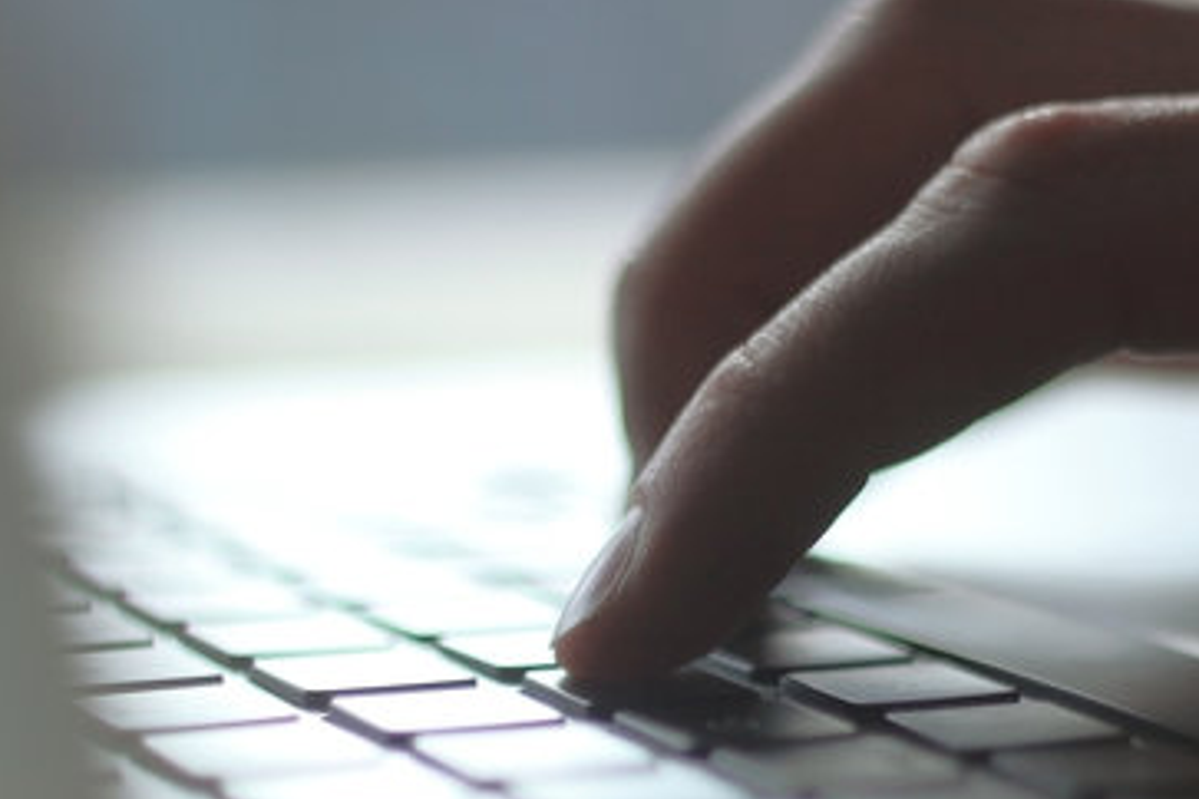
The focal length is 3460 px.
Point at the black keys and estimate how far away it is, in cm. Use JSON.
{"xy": [837, 767], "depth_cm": 26.9}
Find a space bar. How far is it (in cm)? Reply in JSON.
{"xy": [1088, 668], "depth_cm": 30.8}
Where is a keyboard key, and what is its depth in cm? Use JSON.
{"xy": [351, 797], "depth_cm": 25.7}
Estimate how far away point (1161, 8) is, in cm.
44.0
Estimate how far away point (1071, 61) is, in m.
0.437
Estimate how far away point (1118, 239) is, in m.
0.346
